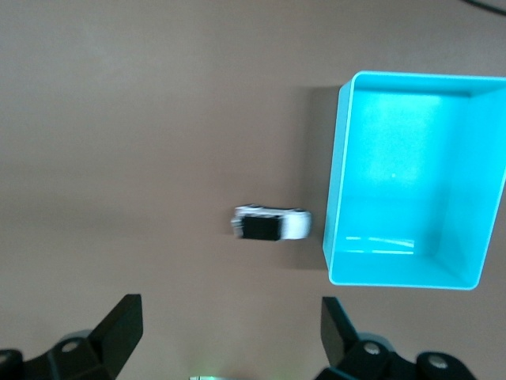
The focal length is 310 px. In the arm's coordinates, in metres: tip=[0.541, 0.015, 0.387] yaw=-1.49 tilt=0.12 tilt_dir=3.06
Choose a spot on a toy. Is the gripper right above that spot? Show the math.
Toy: at (271, 224)
Where the gripper would land: (250, 172)
Gap right in the image ≈ 0.035 m
Gap up in the image ≈ -0.078 m
Image right, in the arm's axes = (cos(yaw), sin(yaw)) = (cos(-1.49), sin(-1.49)) = (0.081, -0.997)
Image up, in the arm's axes = (-sin(yaw), cos(yaw)) = (0.997, 0.081)
Move = gap right × image right + gap up × image up = 0.035 × (0.081, -0.997) + (-0.078) × (0.997, 0.081) = (-0.075, -0.041) m
Target = tip + move = (0.541, 0.015) + (-0.075, -0.041) = (0.466, -0.026) m
Length of the move = √((-0.075)² + (-0.041)²) = 0.085 m
Lined up (within 0.02 m)? 0.085 ≥ 0.02, so no
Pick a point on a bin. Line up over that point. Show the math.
Bin: at (338, 182)
Where the gripper would land: (250, 172)
Gap right in the image ≈ 0.132 m
Gap up in the image ≈ 0.000 m
Image right, in the arm's axes = (cos(yaw), sin(yaw)) = (cos(-1.49), sin(-1.49)) = (0.081, -0.997)
Image up, in the arm's axes = (-sin(yaw), cos(yaw)) = (0.997, 0.081)
Move = gap right × image right + gap up × image up = 0.132 × (0.081, -0.997) + 0.000 × (0.997, 0.081) = (0.011, -0.132) m
Target = tip + move = (0.541, 0.015) + (0.011, -0.132) = (0.552, -0.117) m
Length of the move = √(0.011² + (-0.132)²) = 0.132 m
Already lined up (within 0.02 m)? 0.132 ≥ 0.02, so no
